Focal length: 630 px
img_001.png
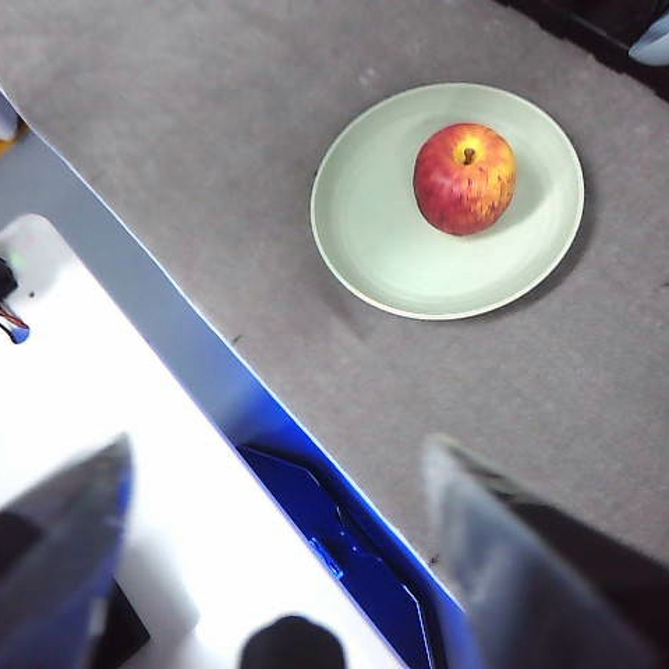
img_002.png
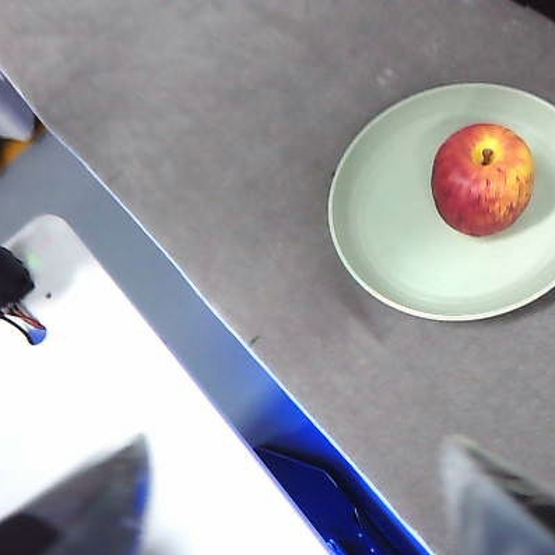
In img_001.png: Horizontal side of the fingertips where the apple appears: right
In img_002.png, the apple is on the right.
